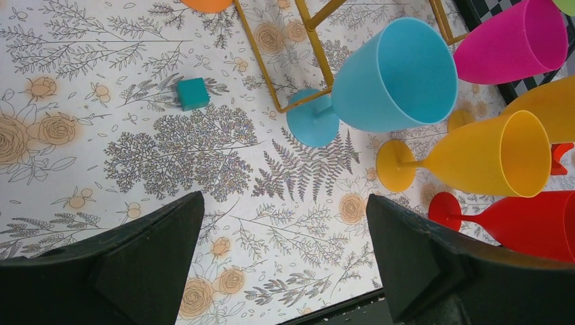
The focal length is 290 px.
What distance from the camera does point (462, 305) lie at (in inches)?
2.74

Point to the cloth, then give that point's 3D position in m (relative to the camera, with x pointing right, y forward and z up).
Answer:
(283, 200), at (-0.006, 0.345, -0.041)

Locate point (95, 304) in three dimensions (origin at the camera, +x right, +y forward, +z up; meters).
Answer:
(-0.046, 0.068, -0.033)

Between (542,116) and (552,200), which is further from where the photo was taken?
(542,116)

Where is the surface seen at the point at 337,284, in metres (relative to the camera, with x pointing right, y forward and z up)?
(0.061, 0.366, -0.149)

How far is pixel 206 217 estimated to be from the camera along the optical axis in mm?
307

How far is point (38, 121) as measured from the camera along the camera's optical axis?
0.254 metres

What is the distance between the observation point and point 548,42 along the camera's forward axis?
1.073ft

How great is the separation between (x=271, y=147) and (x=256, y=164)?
0.088 ft

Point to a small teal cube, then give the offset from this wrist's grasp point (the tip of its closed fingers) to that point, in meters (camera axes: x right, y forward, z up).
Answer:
[192, 93], offset (-0.092, 0.137, 0.090)

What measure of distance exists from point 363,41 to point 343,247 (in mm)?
287

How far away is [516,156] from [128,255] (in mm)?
367

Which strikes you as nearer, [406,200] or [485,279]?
[485,279]

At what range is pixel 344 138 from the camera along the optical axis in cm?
38.6

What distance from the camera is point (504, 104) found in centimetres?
54.4

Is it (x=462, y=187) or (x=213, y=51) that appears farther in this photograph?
(x=213, y=51)

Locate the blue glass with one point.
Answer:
(390, 74)

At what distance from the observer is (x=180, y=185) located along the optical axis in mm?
298

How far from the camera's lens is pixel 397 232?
0.360ft

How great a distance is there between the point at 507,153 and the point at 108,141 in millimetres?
411
